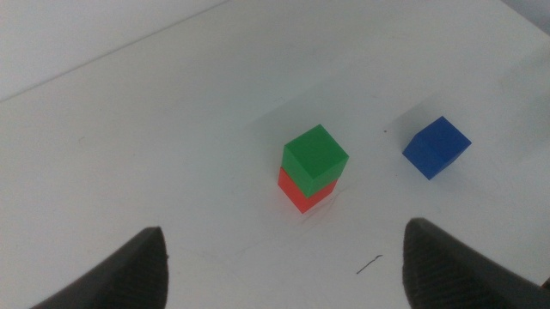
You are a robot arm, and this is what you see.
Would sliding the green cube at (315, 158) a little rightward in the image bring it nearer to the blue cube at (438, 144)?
yes
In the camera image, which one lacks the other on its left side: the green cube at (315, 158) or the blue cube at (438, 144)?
the green cube
